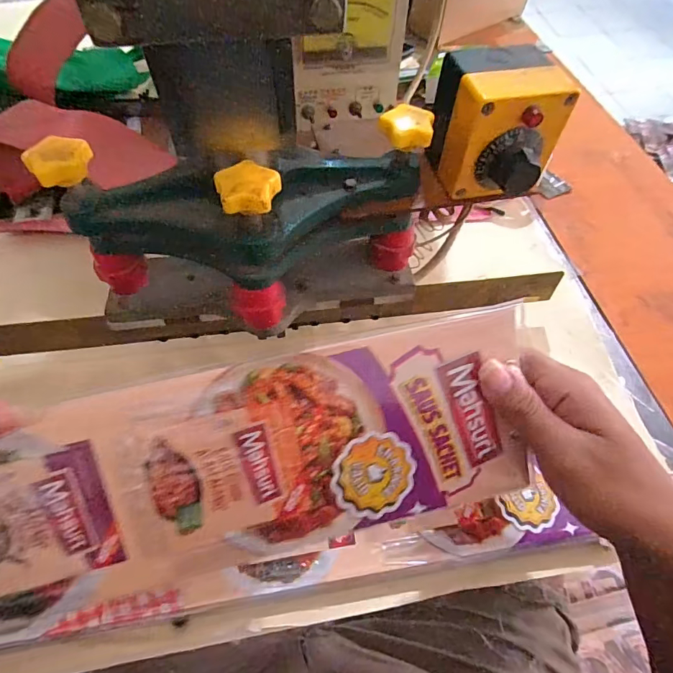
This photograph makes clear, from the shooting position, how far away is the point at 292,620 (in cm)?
34.0

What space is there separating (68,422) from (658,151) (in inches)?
105.14

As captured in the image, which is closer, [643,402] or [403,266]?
[403,266]

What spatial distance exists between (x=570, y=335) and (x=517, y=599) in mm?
305

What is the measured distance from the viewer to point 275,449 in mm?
258

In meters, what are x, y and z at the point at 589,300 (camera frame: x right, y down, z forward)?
(0.298, -0.043, 0.514)

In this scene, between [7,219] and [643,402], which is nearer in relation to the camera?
[643,402]

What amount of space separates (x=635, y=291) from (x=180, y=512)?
1.796 ft

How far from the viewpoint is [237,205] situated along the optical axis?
245 millimetres

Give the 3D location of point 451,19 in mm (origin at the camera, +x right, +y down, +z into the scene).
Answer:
(262, -718, 989)

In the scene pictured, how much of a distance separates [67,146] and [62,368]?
0.28 m

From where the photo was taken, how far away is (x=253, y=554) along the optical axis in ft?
0.87

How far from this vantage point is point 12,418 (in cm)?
22.1

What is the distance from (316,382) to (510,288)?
27.9 centimetres

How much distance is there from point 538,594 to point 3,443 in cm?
54.8

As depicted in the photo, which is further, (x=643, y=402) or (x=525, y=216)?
(x=525, y=216)

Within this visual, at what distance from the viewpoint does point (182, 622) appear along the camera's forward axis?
0.34 metres

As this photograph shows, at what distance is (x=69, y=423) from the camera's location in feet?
0.76

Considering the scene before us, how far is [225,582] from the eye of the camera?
33.8 cm

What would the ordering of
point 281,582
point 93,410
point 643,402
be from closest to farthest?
point 93,410
point 281,582
point 643,402

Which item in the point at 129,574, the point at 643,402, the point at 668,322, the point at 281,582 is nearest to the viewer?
the point at 129,574

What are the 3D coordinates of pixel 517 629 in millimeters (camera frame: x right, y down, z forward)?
(200, 324, 483)

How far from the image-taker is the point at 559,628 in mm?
498
